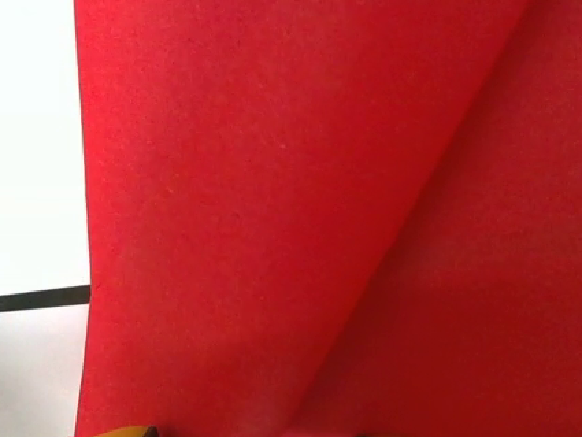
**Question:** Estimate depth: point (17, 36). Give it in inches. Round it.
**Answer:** The depth is 4 inches.

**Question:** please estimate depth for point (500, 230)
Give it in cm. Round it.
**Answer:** It's 6 centimeters away.

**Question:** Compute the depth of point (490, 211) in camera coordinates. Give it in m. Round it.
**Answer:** Its depth is about 0.06 meters.

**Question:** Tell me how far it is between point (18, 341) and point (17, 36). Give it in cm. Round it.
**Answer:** Approximately 6 centimeters.

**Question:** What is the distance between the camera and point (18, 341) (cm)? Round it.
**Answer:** Estimated at 11 centimeters.

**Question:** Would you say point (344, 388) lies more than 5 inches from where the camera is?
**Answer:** Nope

